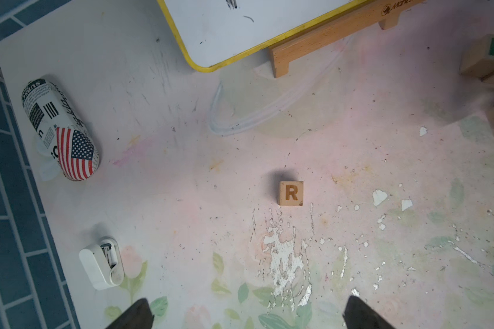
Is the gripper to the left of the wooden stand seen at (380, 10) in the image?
Yes.
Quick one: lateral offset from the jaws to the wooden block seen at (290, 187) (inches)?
2.1 inches to the right.
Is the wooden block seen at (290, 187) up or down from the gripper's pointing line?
Down.
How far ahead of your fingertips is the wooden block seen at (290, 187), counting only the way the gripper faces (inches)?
6.4 inches.
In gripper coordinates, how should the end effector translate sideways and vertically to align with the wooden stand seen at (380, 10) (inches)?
5.8 inches to the right and 6.0 inches up.
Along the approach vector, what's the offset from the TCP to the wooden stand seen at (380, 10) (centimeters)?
21.8 centimeters.
